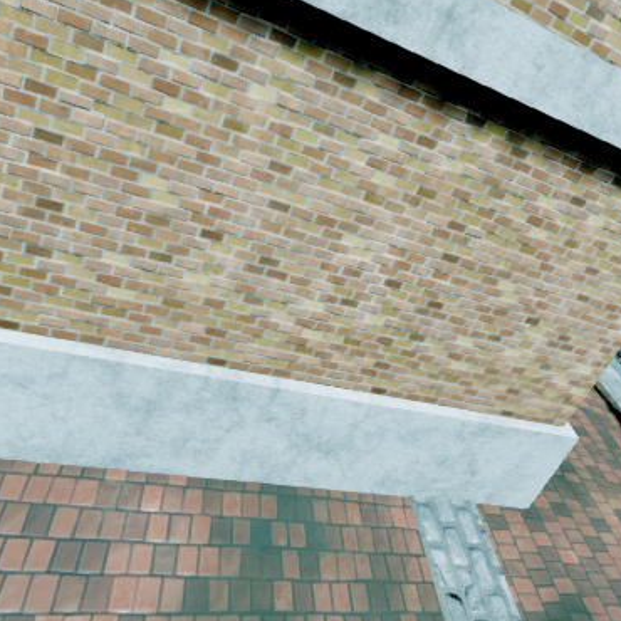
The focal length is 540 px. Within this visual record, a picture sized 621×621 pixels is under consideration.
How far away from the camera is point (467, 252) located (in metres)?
3.36

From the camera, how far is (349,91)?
2692mm

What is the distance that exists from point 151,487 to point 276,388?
1020mm

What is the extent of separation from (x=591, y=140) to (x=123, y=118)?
265 cm

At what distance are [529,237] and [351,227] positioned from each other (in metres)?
1.21

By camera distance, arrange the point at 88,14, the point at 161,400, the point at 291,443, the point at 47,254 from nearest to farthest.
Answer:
the point at 88,14, the point at 47,254, the point at 161,400, the point at 291,443

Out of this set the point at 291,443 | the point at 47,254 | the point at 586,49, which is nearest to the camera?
the point at 586,49

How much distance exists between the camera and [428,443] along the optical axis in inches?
166

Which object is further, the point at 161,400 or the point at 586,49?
the point at 161,400

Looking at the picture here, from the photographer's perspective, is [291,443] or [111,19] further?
[291,443]

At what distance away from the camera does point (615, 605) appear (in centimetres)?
438

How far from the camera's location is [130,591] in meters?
3.41

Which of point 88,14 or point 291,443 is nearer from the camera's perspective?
point 88,14

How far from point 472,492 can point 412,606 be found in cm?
114

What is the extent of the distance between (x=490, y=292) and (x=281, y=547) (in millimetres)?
2168

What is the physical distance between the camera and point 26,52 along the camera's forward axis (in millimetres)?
2500

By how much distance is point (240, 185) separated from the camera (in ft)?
9.72

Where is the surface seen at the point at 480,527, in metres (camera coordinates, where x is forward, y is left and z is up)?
(4.52, -1.41, -1.73)

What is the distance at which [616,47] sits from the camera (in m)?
2.64

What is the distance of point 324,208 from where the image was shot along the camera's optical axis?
3.09 m

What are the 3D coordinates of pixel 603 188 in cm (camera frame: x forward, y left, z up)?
(317, -191, 78)

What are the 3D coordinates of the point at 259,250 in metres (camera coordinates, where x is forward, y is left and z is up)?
(3.22, 0.28, 0.36)

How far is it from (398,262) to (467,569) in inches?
94.7
